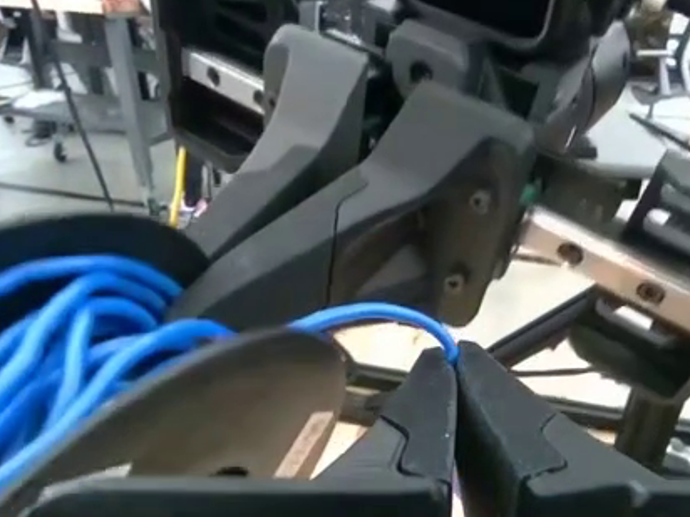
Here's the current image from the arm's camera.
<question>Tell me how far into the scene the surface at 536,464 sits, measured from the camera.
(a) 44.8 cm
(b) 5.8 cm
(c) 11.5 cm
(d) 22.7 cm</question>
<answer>b</answer>
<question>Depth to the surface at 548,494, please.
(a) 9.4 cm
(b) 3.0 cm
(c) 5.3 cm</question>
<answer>c</answer>
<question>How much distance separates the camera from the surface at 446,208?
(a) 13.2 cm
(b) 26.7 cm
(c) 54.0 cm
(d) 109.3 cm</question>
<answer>a</answer>
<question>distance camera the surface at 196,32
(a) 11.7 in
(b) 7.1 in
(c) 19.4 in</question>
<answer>b</answer>
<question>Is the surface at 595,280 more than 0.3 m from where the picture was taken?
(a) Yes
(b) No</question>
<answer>b</answer>
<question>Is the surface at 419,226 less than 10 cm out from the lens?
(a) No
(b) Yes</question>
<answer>a</answer>
